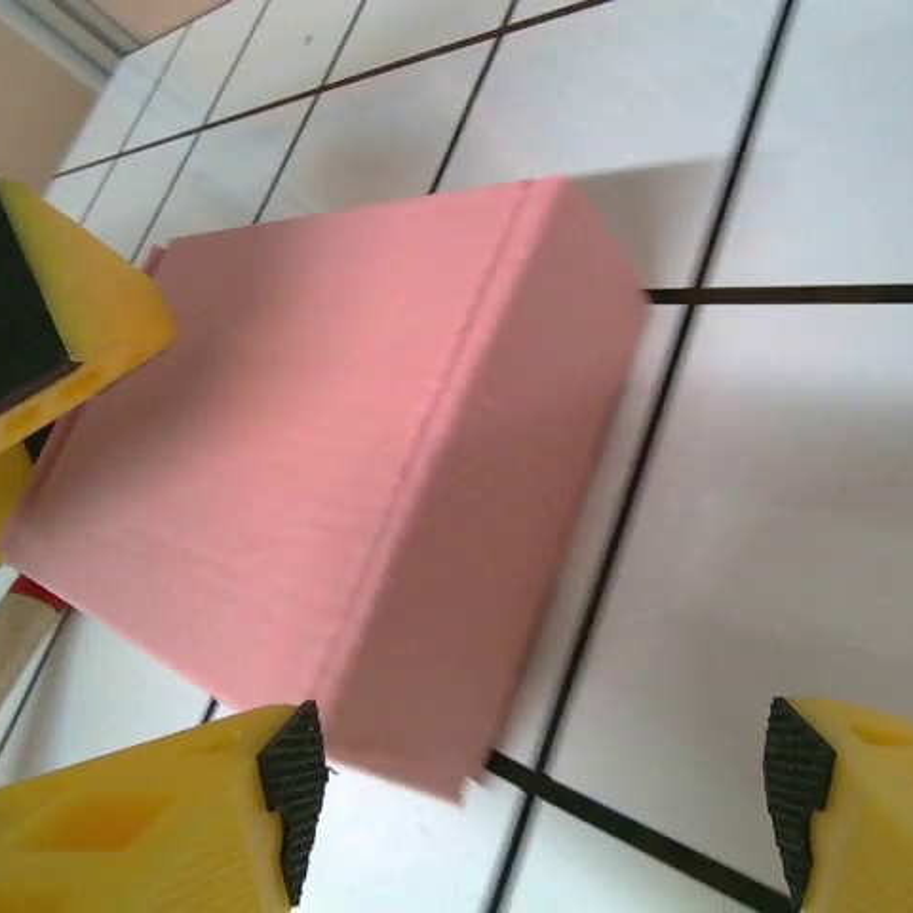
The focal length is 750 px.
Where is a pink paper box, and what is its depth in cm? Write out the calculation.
Location: (322, 505)
Endpoints: (221, 700), (461, 193)
Span in the image = sqrt((461 - 221)**2 + (700 - 193)**2) = 561 px
True span ~ 10.0 cm
Depth = focal length * true span / span in the image = 750 * 10.0 / 561 = 13.4 cm
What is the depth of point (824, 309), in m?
0.137
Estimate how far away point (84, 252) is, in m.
0.139
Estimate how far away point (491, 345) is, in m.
0.125
